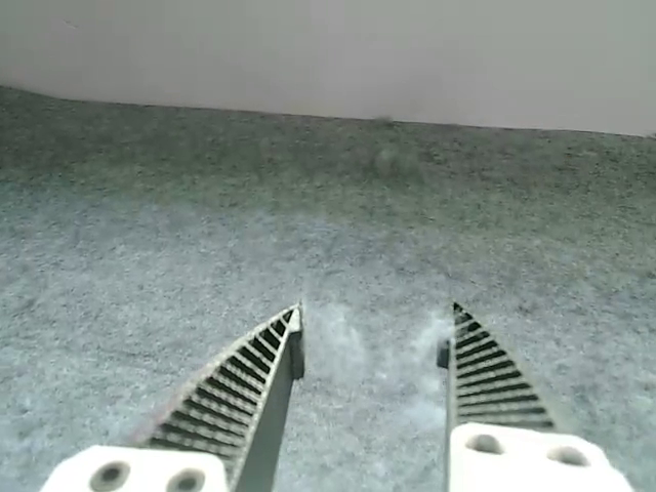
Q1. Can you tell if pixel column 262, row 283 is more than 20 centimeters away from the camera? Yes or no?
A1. yes

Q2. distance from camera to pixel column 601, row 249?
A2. 30.7 centimeters

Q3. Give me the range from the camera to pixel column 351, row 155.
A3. 40.3 centimeters

